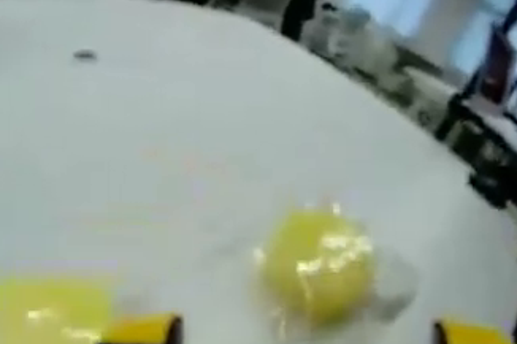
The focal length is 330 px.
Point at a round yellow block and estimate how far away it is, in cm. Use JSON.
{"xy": [317, 268], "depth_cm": 19.9}
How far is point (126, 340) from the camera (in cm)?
7.9
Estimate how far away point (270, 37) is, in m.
0.977
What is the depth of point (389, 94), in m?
4.424
